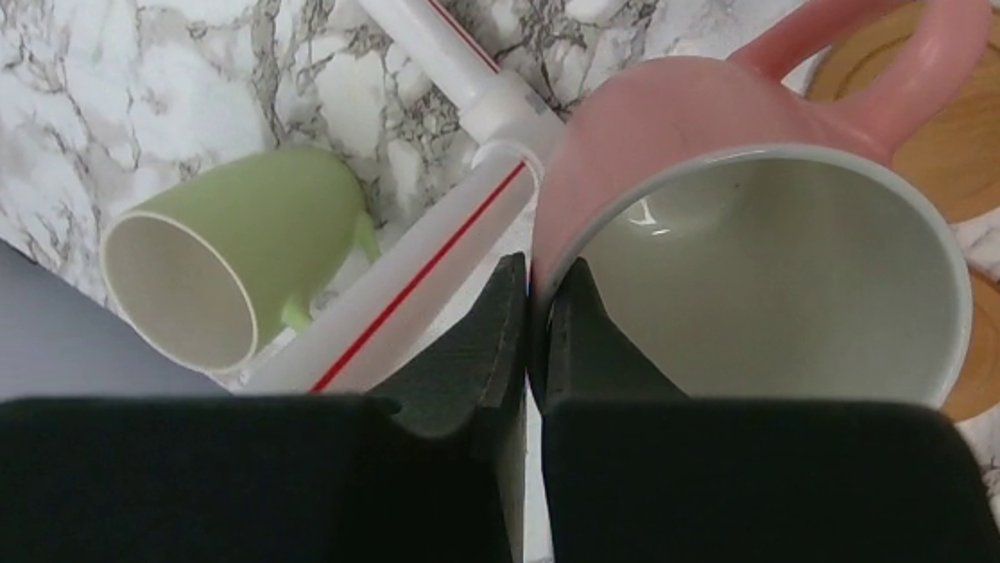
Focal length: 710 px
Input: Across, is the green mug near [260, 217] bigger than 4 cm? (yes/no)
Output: yes
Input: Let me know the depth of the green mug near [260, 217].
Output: 30.4 cm
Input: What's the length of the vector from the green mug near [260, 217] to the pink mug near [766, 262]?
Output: 22.3 cm
